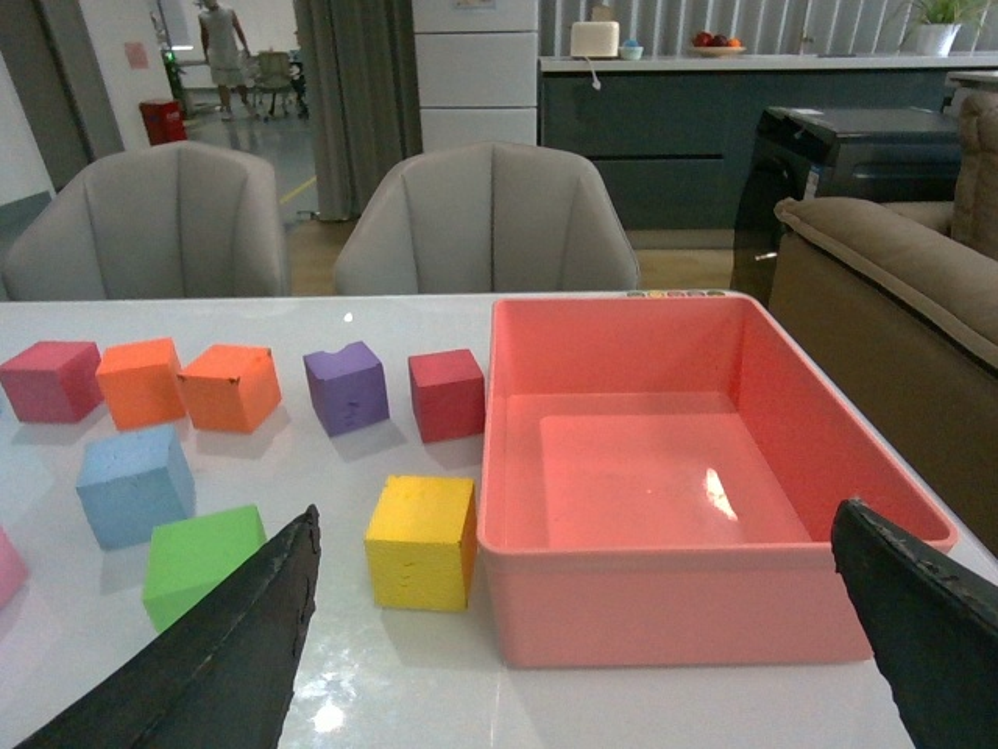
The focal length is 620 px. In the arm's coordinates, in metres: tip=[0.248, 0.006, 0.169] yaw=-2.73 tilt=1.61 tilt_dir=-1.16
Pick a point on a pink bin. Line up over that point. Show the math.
Pink bin: pixel (686, 593)
Going straight down, the gripper lands: below the image
Offset right in the image ≈ 0.085 m
Offset up in the image ≈ 0.162 m
Image right, in the arm's axes = (cos(yaw), sin(yaw)) = (cos(-2.73), sin(-2.73)) = (-0.916, -0.400)
Image up, in the arm's axes = (-sin(yaw), cos(yaw)) = (0.400, -0.916)
Move = offset right × image right + offset up × image up = 0.085 × (-0.916, -0.400) + 0.162 × (0.400, -0.916) = (-0.013, -0.182) m
New position = tip + move = (0.248, 0.006) + (-0.013, -0.182) = (0.235, -0.176) m
Length of the move = √((-0.013)² + (-0.182)²) = 0.182 m
Already lined up (within 0.02 m)? 0.182 ≥ 0.02, so no
